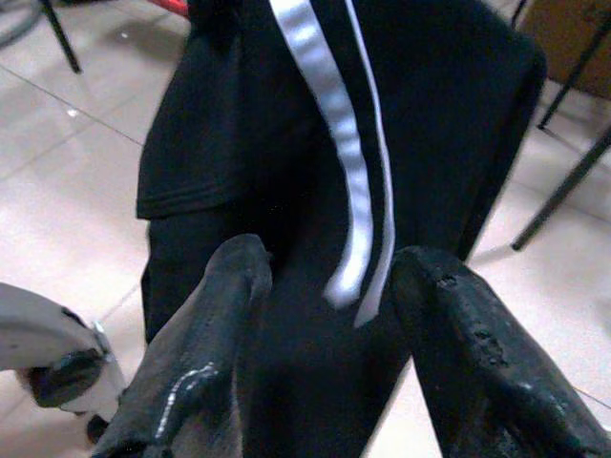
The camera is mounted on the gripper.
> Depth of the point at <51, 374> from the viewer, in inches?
18.1 in
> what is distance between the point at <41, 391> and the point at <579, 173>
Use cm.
100.2 cm
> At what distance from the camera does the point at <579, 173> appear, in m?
0.800 m
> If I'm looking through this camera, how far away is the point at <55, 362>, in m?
0.461 m
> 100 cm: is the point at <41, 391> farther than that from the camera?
no
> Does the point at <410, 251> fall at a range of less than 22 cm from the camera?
yes
